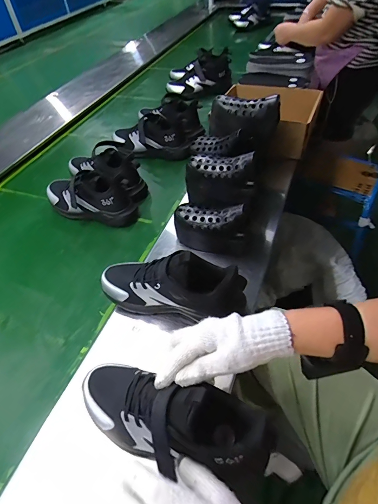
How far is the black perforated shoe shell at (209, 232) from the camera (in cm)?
60.8
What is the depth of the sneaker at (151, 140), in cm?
93.6
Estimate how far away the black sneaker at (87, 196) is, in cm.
77.3
